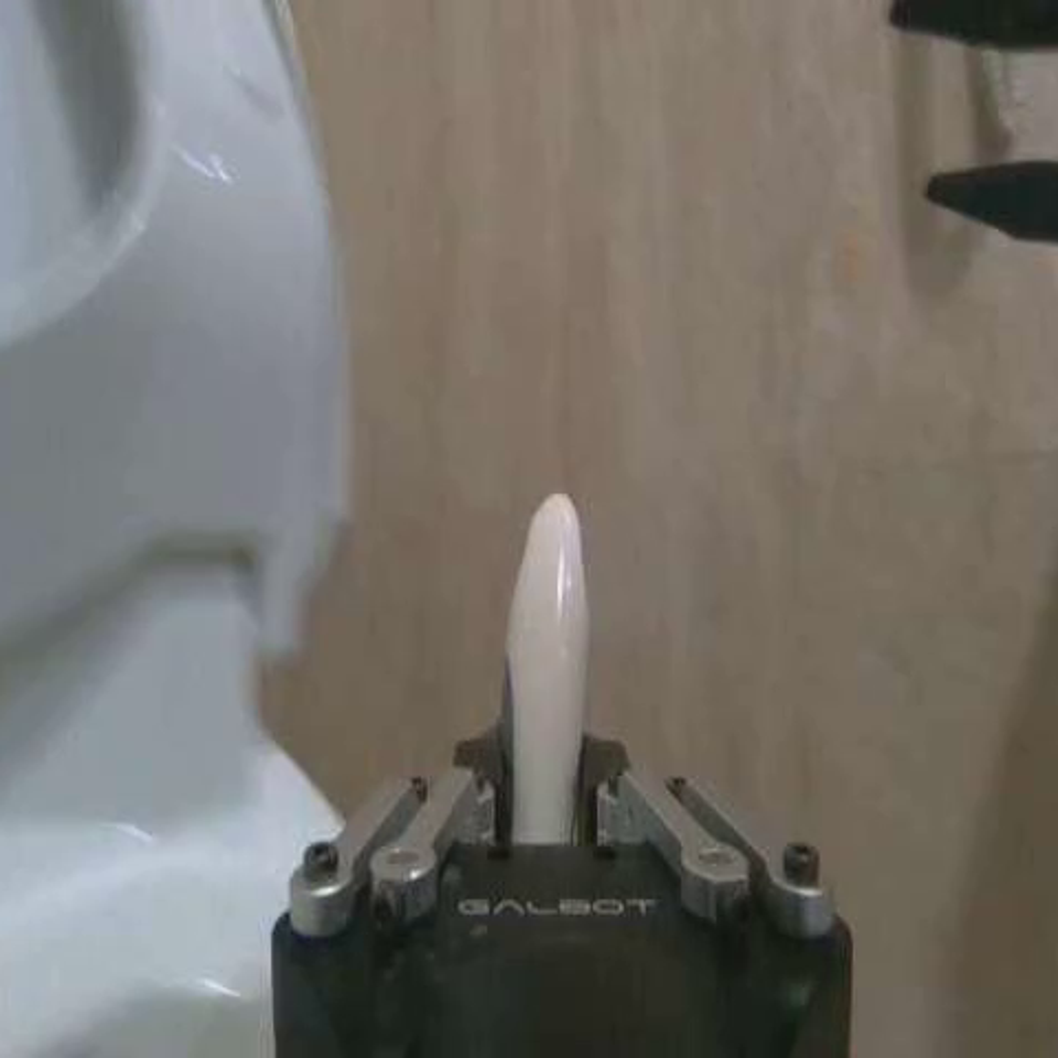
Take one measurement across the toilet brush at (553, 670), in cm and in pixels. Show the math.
Physical size ≈ 2.1 cm
Edges: (505, 670), (587, 670)
Size in the image = 587 - 505 = 82 px
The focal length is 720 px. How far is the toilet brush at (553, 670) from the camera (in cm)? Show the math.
Depth = focal length · physical size / size in the image = 720 · 2.1 / 82 = 18.4 cm
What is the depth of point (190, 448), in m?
0.28
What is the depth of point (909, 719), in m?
0.41
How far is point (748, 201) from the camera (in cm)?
46.3
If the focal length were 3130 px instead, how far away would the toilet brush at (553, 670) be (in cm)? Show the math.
Depth = focal length · physical size / size in the image = 3130 · 2.1 / 82 = 80.2 cm
